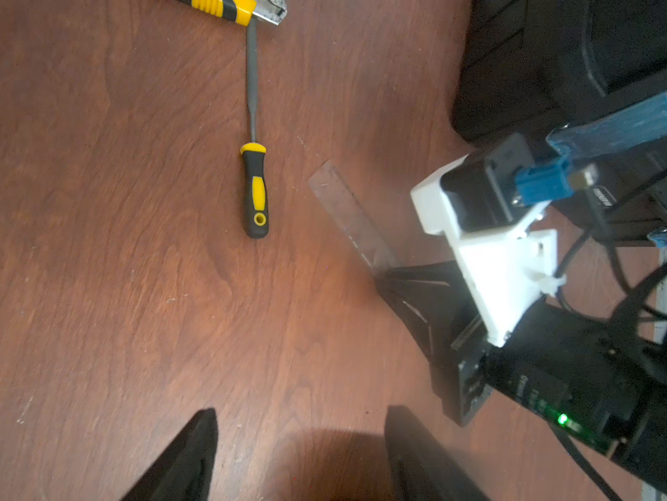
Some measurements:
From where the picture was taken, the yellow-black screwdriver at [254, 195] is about 187 millimeters away.
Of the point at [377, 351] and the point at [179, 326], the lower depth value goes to the point at [179, 326].
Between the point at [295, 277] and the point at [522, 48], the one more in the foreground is the point at [295, 277].
